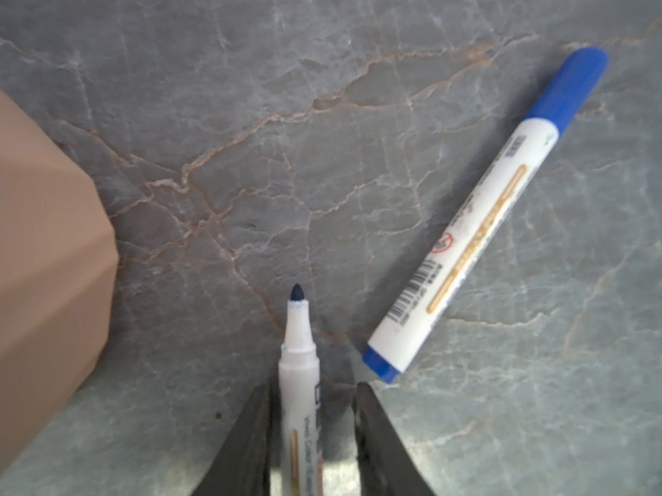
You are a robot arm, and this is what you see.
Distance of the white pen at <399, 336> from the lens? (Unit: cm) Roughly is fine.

9 cm

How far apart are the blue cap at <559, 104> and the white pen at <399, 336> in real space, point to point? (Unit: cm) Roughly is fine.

10 cm

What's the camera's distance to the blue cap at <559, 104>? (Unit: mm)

101 mm

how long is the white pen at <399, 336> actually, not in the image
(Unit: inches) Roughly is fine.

5 in

